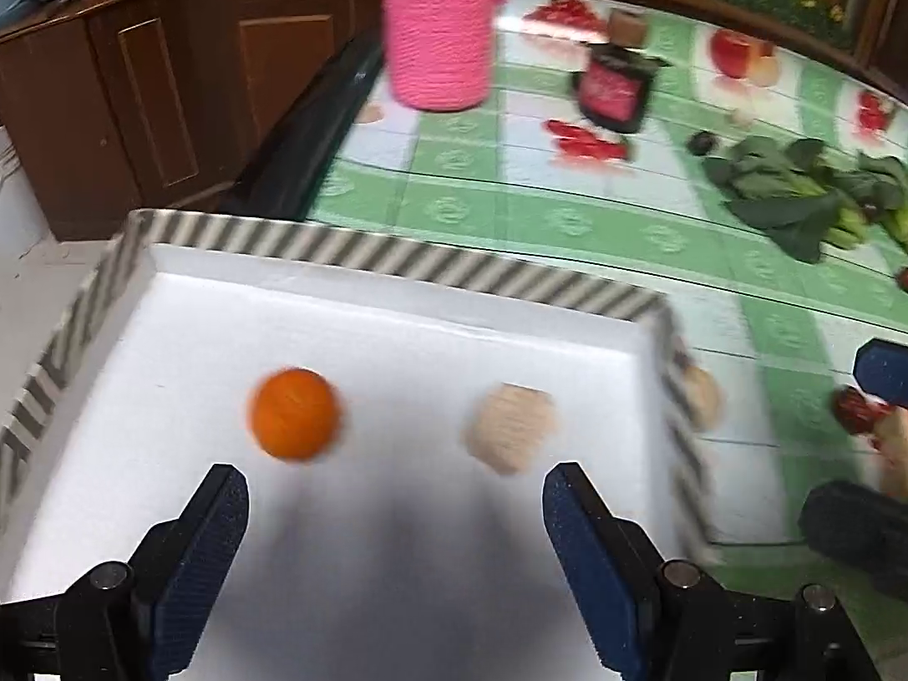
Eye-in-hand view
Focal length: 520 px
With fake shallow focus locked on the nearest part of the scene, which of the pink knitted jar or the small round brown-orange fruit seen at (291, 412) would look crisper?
the small round brown-orange fruit

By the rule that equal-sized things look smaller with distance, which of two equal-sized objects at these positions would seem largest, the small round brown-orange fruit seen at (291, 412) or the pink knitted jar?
the small round brown-orange fruit

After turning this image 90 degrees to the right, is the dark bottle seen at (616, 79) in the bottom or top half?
bottom

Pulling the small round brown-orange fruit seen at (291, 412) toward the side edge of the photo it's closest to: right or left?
left

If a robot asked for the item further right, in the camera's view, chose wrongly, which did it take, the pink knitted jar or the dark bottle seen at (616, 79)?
the pink knitted jar

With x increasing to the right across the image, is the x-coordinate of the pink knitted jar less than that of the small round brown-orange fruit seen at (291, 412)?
no

